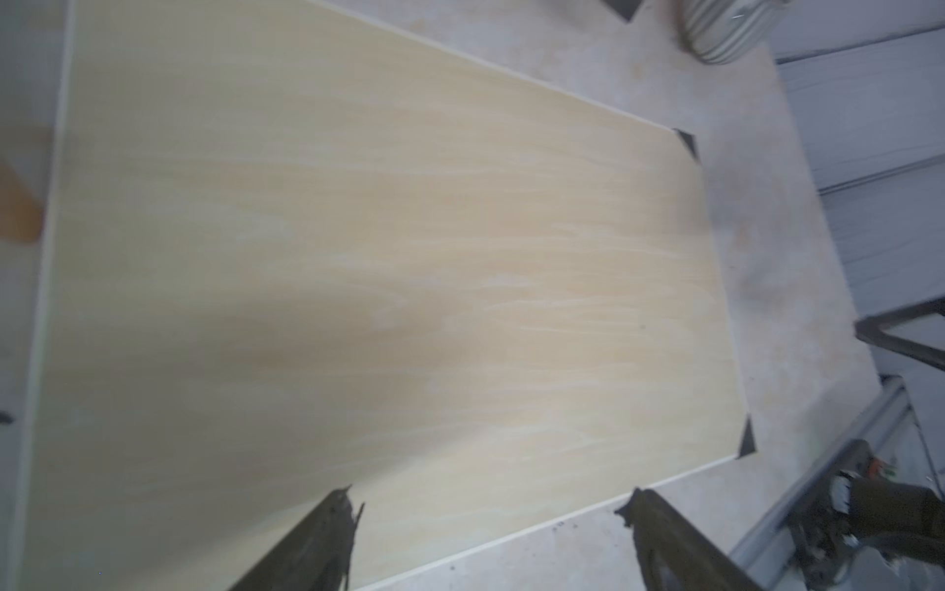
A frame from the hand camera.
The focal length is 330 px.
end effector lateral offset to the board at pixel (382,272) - 5.7cm left
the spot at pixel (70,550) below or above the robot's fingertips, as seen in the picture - below
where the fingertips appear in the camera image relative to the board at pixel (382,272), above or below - below
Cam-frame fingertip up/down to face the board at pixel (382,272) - up
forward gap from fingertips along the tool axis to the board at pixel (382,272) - 11.3cm
